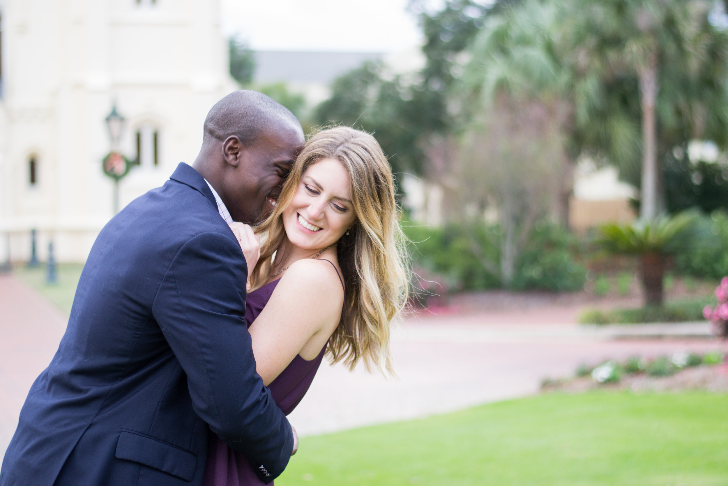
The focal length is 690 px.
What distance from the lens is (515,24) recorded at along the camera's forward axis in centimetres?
2103

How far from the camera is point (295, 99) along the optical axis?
4594 cm

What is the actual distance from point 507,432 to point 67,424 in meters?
5.08

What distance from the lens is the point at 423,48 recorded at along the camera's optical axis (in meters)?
30.0

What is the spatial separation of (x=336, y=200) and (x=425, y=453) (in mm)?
3919

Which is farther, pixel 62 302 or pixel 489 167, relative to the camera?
pixel 489 167

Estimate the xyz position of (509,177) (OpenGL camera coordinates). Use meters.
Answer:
(4.00, 1.78, -18.95)

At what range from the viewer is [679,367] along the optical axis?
8.91 metres

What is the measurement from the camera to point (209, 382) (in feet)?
5.37

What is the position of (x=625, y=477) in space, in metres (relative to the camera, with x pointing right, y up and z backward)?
(1.74, -1.56, -4.60)

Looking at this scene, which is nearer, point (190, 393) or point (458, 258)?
point (190, 393)

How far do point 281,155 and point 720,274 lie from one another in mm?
19323

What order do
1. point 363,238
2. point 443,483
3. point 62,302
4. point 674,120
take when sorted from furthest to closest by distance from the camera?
1. point 674,120
2. point 62,302
3. point 443,483
4. point 363,238

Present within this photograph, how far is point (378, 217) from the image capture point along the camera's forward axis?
2.31 m

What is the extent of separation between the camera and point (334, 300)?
213 centimetres

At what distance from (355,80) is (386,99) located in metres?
2.01

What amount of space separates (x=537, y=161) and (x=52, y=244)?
42.0ft

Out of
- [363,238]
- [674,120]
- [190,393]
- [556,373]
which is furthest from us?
[674,120]

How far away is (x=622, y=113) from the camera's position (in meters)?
19.4

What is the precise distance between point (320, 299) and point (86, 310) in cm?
66

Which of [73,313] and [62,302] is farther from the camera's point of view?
[62,302]

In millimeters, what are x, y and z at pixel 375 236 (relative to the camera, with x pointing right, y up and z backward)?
(37, 23, -2277)

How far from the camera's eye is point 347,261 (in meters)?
2.42
